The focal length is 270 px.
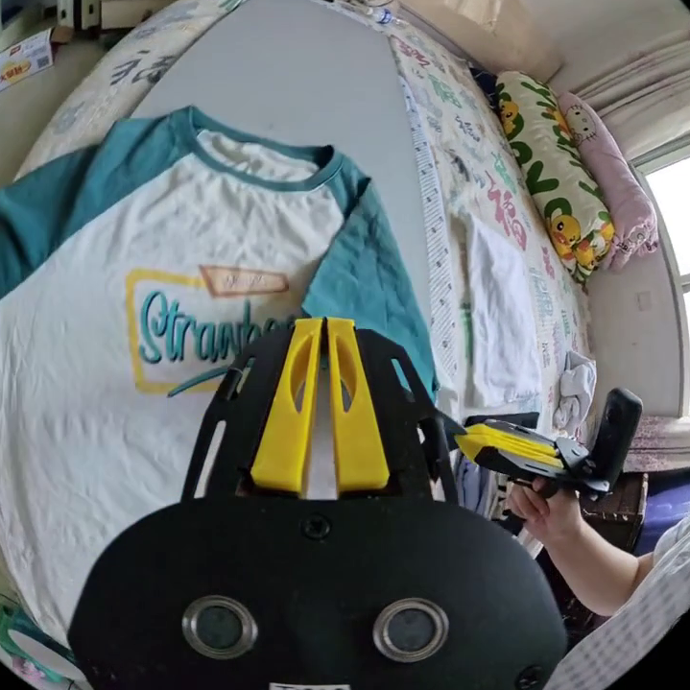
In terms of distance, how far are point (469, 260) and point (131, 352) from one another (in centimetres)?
60.9

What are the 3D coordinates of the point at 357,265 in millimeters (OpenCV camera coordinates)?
(19, -111, 367)

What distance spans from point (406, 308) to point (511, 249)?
476 mm

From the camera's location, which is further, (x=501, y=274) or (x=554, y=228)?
(x=554, y=228)

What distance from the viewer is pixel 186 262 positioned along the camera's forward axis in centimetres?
25.5

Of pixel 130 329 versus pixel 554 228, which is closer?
pixel 130 329

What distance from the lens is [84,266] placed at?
194 mm

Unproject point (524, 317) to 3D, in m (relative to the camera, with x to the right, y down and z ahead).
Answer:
(0.453, -0.059, 0.594)

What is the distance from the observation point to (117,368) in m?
0.21

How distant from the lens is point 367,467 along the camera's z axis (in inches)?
2.65

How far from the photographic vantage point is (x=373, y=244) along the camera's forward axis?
384 millimetres

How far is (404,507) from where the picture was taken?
0.05 metres

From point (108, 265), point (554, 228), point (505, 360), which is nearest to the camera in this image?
point (108, 265)

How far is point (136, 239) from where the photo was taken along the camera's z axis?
0.741 ft

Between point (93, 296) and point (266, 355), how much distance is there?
0.26 metres

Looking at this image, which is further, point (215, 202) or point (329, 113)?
point (329, 113)

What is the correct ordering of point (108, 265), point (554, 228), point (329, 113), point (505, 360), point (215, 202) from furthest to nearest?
point (554, 228)
point (505, 360)
point (329, 113)
point (215, 202)
point (108, 265)

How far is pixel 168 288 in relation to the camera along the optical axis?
24.4cm

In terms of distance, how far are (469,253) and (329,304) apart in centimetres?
37.7

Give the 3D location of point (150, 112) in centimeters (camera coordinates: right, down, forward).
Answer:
(-27.9, -33.1, 22.6)

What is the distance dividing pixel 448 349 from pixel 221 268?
1.276 ft

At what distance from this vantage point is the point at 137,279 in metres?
0.23

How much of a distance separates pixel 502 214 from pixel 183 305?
87.0 centimetres
